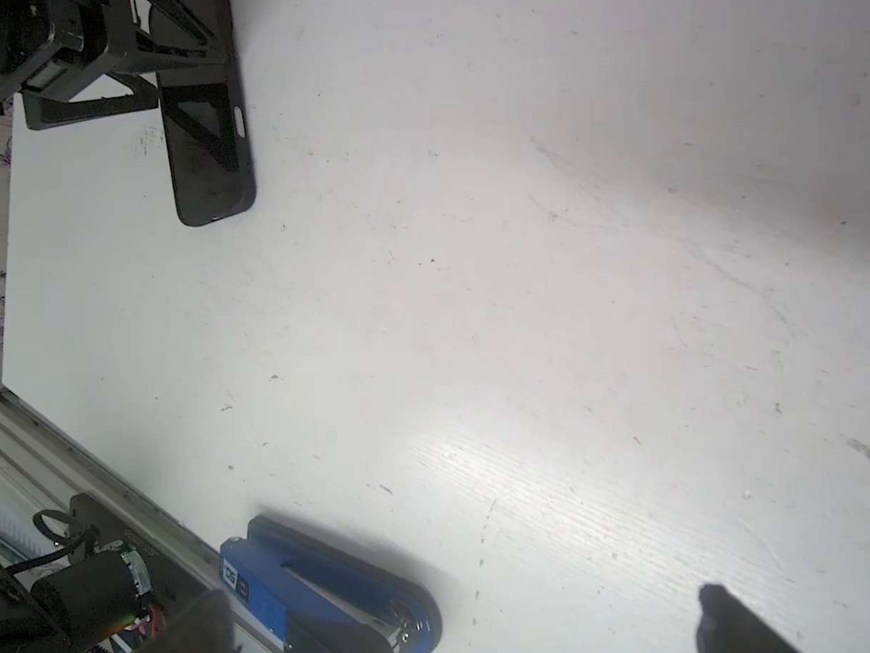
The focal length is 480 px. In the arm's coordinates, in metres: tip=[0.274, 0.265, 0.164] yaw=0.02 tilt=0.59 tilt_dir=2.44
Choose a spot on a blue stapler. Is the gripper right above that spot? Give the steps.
Blue stapler: at (291, 575)
Going straight down, the gripper lands at: (603, 427)
Offset right in the image: about -0.180 m
Offset up in the image: about -0.104 m
Image right, in the arm's axes = (cos(yaw), sin(yaw)) = (cos(0.02), sin(0.02)) = (1.000, 0.020)
Image up, in the arm's axes = (-sin(yaw), cos(yaw)) = (-0.020, 1.000)
Move = offset right * image right + offset up * image up = -0.180 * (1.000, 0.020) + (-0.104) * (-0.020, 1.000) = (-0.178, -0.108) m
Target = tip + move = (0.274, 0.265) + (-0.178, -0.108) = (0.096, 0.157) m
Distance to move = sqrt((-0.178)^2 + (-0.108)^2) = 0.208 m
Lined up (within 0.02 m)? 0.208 >= 0.02, so no
